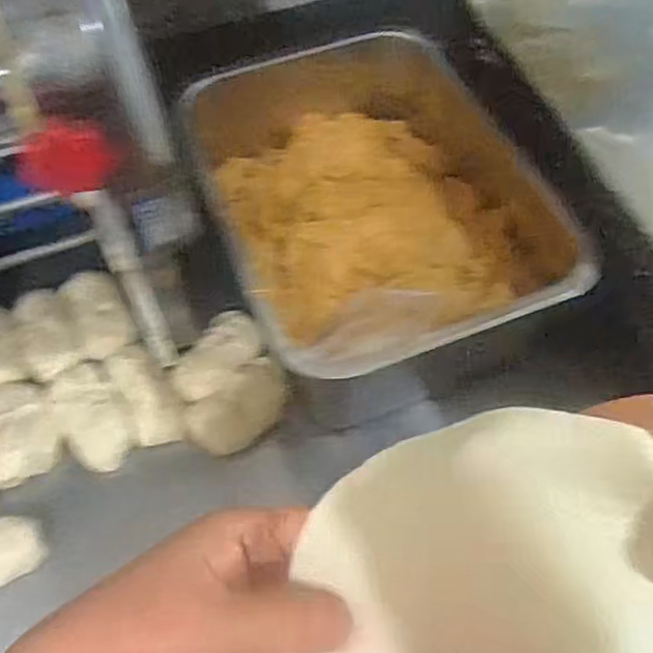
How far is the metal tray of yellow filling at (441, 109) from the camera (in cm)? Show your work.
Edge pixels: (236, 281), (537, 169)
Real size ~ 28.9 cm
Apparent size = sqrt((537 - 236)**2 + (281 - 169)**2) = 321 px
Focal length ~ 680 px
Depth = focal length * real size / apparent size = 680 * 28.9 / 321 = 61.2 cm
